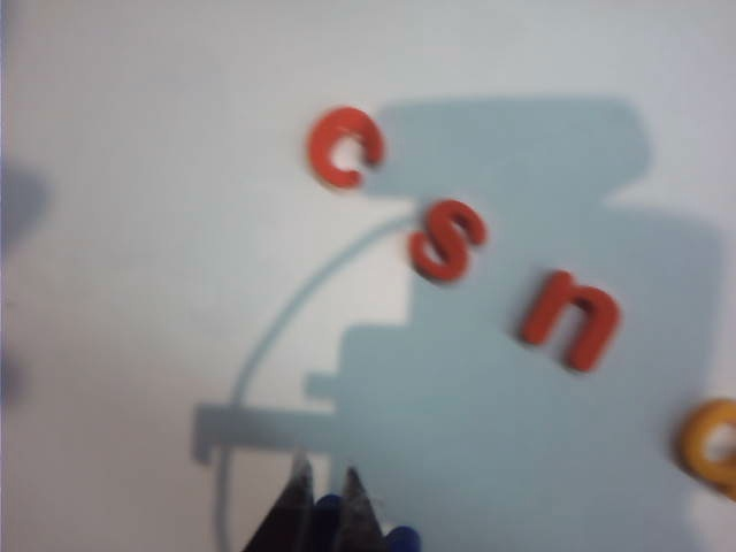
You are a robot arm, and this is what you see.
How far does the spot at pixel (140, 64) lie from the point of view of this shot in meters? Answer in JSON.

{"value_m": 0.173}

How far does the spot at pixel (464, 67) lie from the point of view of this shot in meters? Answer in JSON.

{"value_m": 0.155}

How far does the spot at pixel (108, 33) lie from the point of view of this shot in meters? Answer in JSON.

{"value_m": 0.175}

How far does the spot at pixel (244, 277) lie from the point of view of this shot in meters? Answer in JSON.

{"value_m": 0.172}

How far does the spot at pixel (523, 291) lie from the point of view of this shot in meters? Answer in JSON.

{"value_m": 0.156}

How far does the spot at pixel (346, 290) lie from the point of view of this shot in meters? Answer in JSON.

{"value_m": 0.166}

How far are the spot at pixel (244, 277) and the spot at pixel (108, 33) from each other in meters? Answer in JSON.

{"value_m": 0.093}

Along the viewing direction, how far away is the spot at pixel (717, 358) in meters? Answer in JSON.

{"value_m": 0.148}

